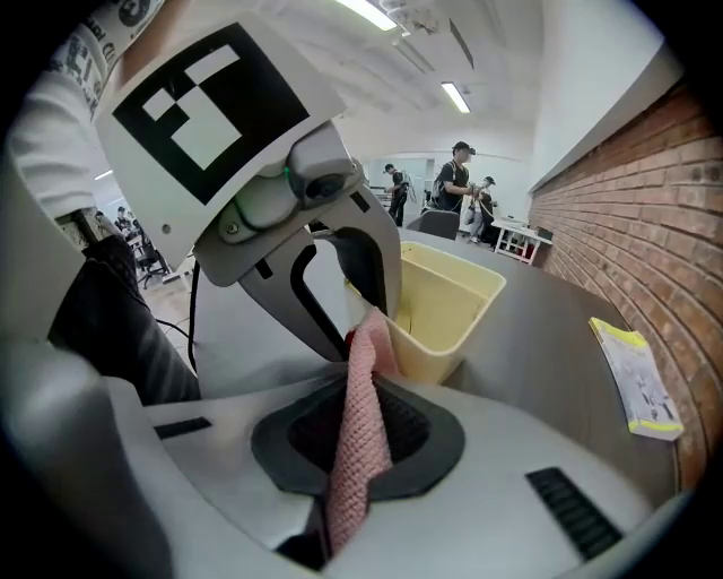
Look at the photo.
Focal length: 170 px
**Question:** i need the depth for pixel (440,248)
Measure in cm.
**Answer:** 53.8

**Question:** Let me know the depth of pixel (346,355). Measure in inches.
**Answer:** 5.3

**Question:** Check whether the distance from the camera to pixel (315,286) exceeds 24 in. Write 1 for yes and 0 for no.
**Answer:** 0

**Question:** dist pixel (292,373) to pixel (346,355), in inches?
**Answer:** 2.9

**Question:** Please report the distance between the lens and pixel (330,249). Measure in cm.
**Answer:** 50.7

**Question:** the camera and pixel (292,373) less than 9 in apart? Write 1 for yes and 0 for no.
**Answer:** 1

